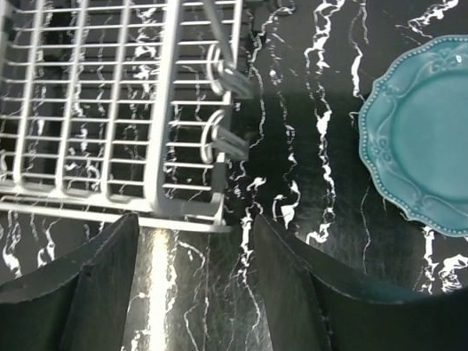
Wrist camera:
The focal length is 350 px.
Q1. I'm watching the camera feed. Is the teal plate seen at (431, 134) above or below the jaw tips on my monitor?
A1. above

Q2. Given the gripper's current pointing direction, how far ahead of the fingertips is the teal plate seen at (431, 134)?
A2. around 18.7 cm

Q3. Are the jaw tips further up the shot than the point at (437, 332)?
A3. yes

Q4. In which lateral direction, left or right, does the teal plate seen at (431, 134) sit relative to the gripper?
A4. right

